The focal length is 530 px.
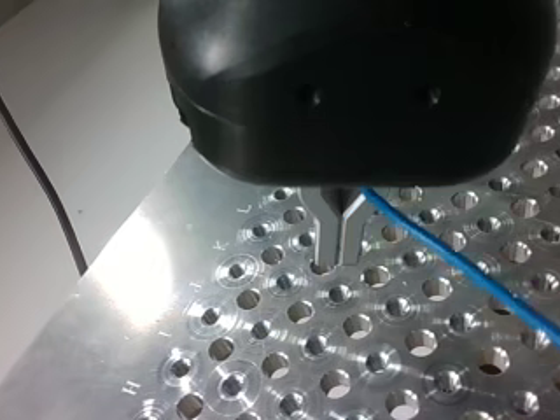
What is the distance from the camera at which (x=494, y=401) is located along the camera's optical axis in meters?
0.140

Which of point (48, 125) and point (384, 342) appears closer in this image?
point (384, 342)

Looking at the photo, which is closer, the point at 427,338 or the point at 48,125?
the point at 427,338

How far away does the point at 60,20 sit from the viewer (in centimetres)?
216.7

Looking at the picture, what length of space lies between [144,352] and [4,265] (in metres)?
1.183

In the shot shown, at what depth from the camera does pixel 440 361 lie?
0.151 metres

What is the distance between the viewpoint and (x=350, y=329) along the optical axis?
16.8 cm

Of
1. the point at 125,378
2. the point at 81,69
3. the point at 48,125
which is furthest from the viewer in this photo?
the point at 81,69

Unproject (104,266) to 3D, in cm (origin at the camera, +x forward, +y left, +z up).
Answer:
(21.3, 7.0, -2.3)

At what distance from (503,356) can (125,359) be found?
0.394 feet

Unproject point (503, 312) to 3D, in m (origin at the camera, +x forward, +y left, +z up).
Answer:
(0.160, -0.068, -0.031)

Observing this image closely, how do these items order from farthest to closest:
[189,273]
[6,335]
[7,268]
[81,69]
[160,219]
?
[81,69] > [7,268] > [6,335] > [160,219] > [189,273]

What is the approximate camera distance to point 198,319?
0.603ft

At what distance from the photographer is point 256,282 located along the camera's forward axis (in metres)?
0.189

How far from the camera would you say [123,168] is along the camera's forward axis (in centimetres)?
138.0

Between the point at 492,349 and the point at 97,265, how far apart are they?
150mm

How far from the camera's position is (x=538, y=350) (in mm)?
147

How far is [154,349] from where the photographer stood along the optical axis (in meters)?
0.180

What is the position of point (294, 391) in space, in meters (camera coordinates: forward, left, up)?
(0.157, -0.004, -0.054)

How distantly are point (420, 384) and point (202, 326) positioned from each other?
7.5 centimetres

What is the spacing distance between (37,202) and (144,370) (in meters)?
1.307

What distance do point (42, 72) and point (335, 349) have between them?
197.6 centimetres
